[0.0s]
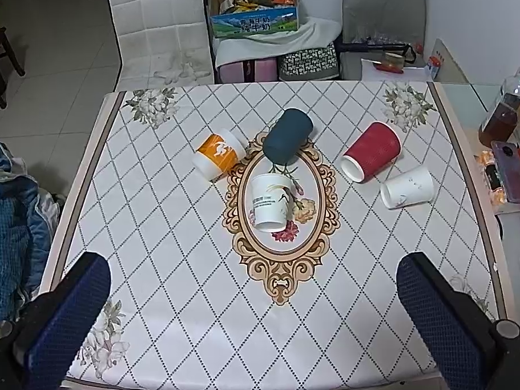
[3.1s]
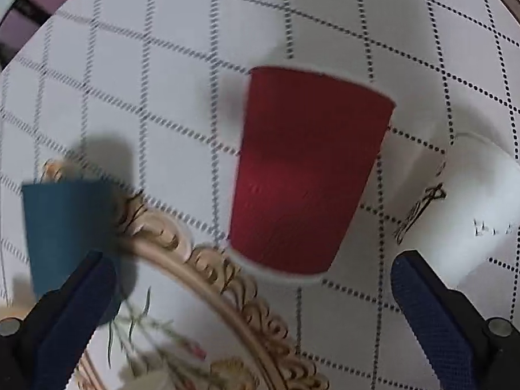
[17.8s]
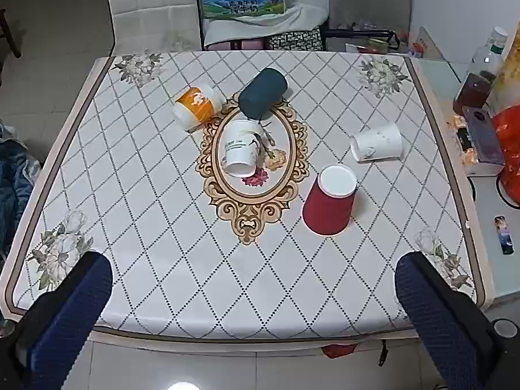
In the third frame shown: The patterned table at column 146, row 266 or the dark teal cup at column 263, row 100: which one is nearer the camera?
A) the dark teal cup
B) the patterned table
B
